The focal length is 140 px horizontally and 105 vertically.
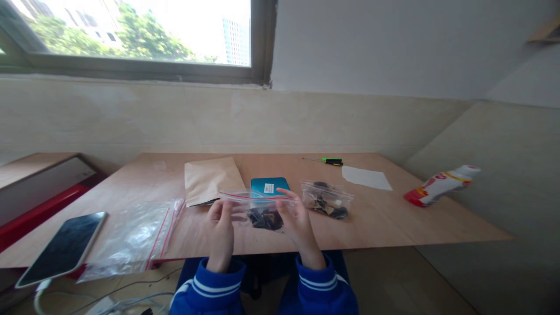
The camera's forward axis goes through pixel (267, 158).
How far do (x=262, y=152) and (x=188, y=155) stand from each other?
34.9cm

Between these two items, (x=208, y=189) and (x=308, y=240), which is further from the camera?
(x=208, y=189)

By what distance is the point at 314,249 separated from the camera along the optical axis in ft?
0.765

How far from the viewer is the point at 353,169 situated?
2.060 feet

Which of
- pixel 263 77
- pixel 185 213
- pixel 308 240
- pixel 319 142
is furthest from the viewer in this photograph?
pixel 319 142

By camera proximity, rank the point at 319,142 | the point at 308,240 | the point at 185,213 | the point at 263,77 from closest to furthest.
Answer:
the point at 308,240 < the point at 185,213 < the point at 263,77 < the point at 319,142

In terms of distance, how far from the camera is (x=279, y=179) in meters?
0.513

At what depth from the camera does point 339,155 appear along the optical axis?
72.2 cm

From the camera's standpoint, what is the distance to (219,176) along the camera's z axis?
19.04 inches

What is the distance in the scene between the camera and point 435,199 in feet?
1.352

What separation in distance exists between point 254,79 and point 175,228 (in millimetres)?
647

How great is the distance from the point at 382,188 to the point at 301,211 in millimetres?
464

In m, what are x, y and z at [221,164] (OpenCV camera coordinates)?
(-0.174, 0.028, 0.534)

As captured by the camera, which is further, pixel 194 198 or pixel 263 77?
pixel 263 77

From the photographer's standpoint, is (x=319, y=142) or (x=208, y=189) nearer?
(x=208, y=189)

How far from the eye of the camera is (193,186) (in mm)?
442

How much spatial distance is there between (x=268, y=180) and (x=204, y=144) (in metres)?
0.388

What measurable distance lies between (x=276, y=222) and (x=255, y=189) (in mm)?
204

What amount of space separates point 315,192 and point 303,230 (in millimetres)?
228

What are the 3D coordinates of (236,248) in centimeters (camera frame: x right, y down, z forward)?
(-7.3, 28.0, 32.6)

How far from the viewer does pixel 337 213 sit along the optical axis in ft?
1.309

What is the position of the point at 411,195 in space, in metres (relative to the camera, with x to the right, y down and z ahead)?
(0.480, 0.164, 0.466)

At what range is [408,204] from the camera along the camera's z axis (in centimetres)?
46.3
